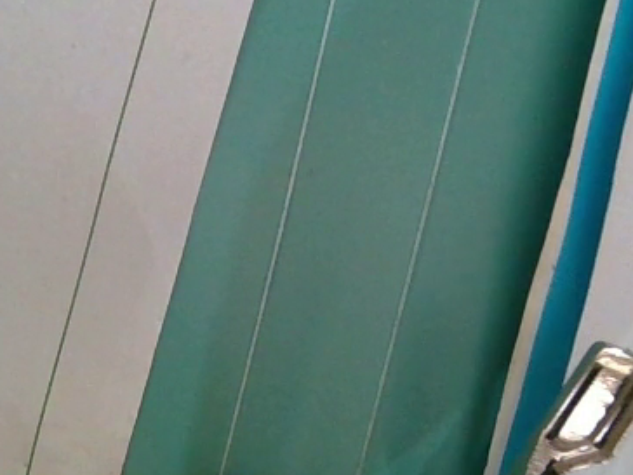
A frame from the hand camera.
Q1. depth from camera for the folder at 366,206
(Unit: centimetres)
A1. 10.4 cm

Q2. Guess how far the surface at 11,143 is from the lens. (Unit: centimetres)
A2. 8.2 cm

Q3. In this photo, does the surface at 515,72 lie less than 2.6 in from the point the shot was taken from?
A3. no

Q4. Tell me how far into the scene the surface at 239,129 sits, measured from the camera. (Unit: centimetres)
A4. 9.4 cm

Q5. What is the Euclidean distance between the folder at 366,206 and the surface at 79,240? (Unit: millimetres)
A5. 42 mm

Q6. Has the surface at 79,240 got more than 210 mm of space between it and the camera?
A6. no

